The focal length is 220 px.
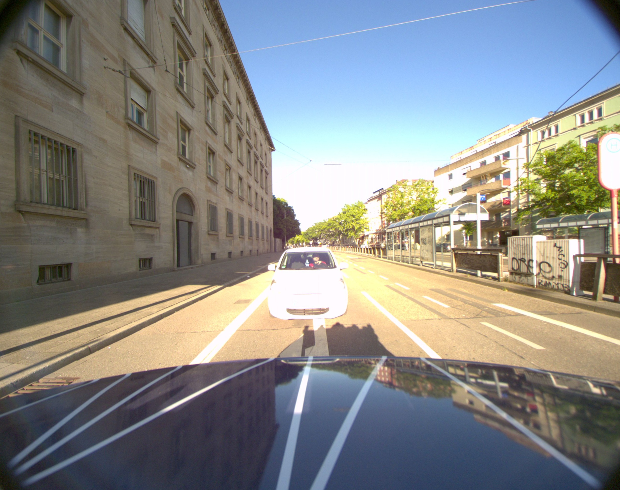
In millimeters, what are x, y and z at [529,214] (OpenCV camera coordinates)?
(23252, -3535, 23157)

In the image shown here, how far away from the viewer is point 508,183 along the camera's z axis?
98.4ft

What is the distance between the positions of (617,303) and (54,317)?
39.4 feet

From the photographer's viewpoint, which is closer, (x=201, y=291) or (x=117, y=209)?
(x=201, y=291)

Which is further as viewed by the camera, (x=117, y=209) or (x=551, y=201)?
(x=551, y=201)

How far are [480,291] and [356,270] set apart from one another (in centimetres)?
683

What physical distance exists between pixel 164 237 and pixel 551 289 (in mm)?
14713

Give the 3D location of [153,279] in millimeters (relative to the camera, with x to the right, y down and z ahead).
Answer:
(-7070, 1454, 9775)

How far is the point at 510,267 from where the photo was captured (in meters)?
6.71

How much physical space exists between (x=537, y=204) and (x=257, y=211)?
3225cm

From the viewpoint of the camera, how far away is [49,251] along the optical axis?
6.16 m

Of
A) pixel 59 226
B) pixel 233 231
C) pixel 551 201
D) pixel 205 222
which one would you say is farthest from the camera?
pixel 551 201

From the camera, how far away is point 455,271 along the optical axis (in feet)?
34.1

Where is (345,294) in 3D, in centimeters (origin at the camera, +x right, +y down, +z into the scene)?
(69, 96, 443)

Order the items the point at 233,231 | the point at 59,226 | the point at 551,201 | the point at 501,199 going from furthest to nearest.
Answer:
the point at 501,199, the point at 551,201, the point at 233,231, the point at 59,226

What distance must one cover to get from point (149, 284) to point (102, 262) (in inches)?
65.3

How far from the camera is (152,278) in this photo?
1001cm

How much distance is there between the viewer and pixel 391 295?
6.87 metres

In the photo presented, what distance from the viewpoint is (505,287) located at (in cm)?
682

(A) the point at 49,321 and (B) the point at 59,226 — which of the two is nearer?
(A) the point at 49,321

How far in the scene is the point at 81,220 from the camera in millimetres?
6952

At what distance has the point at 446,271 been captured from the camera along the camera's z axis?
10710mm

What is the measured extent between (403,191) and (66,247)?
161 ft
